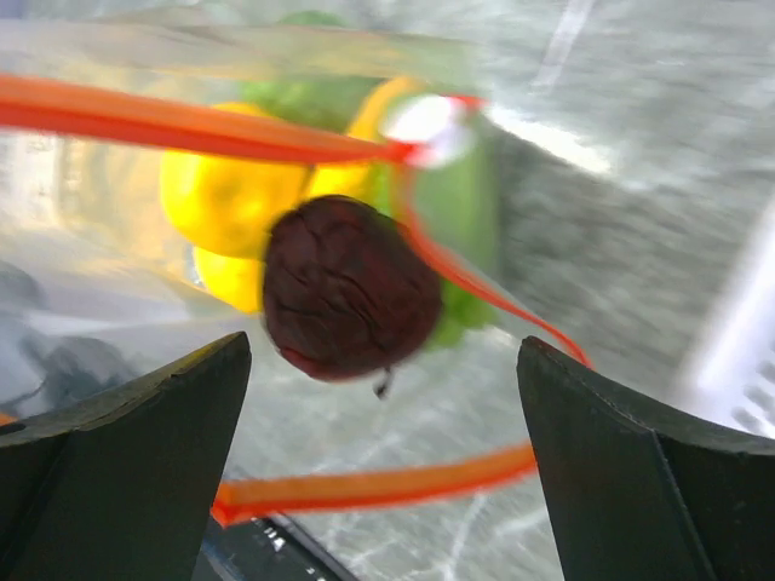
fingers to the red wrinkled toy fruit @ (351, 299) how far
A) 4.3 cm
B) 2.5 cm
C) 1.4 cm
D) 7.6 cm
B) 2.5 cm

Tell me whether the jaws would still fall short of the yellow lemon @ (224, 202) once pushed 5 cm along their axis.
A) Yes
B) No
A) Yes

